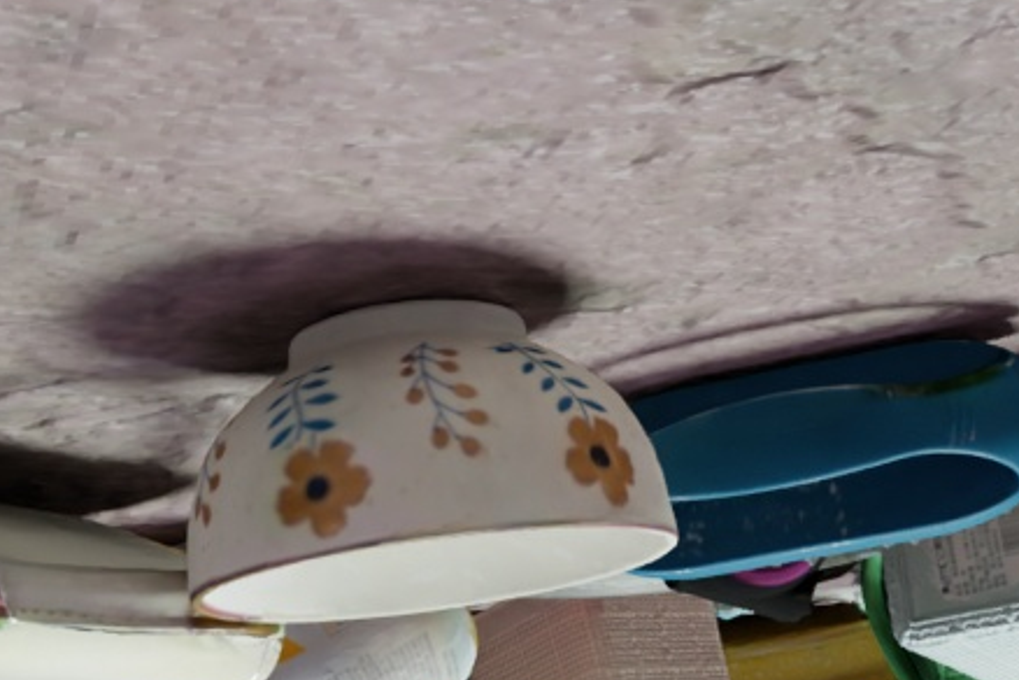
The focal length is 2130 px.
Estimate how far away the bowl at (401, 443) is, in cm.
50.3
